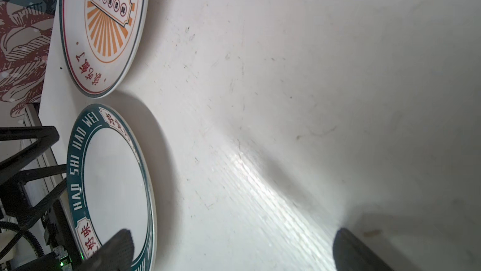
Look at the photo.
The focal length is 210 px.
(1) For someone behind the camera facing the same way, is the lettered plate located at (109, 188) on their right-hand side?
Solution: no
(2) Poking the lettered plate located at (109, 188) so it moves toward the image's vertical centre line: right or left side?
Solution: left
